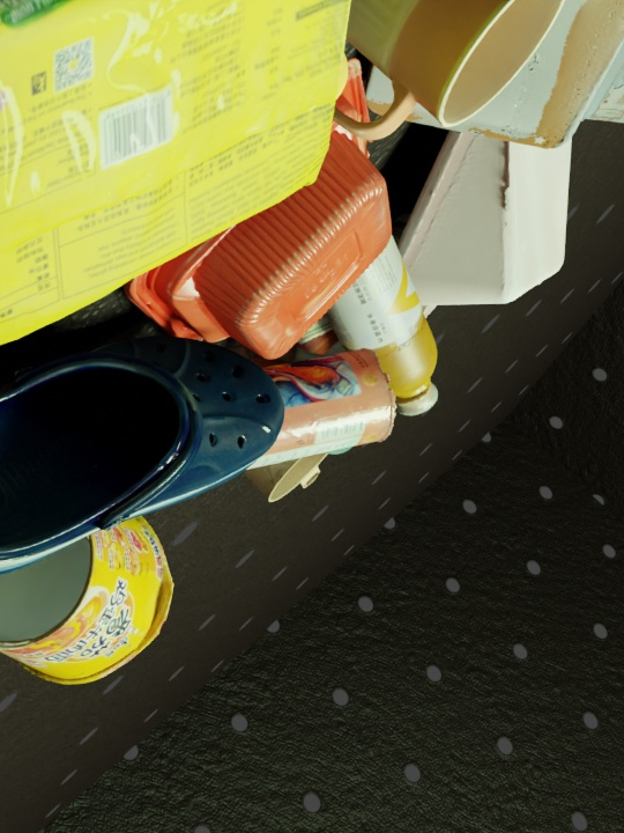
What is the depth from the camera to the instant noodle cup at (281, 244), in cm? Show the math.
Edges: (162, 329), (378, 170)
Real span across the line of sight ≈ 16.4 cm
Span in the image = √((378 - 162)² + (329 - 170)²) = 268 px
Focal length ≈ 1060 px
Depth = focal length × real span / span in the image = 1060 × 16.4 / 268 = 64.9 cm
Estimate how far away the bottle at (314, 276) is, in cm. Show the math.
Edges: (234, 340), (386, 207)
Real span across the line of sight ≈ 16.4 cm
Span in the image = √((386 - 234)² + (340 - 207)²) = 202 px
Depth = focal length × real span / span in the image = 1060 × 16.4 / 202 = 86.1 cm
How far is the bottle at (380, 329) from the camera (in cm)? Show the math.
Edges: (361, 274), (419, 415)
Real span across the line of sight ≈ 11.5 cm
Span in the image = √((419 - 361)² + (415 - 274)²) = 152 px
Depth = focal length × real span / span in the image = 1060 × 11.5 / 152 = 80.2 cm
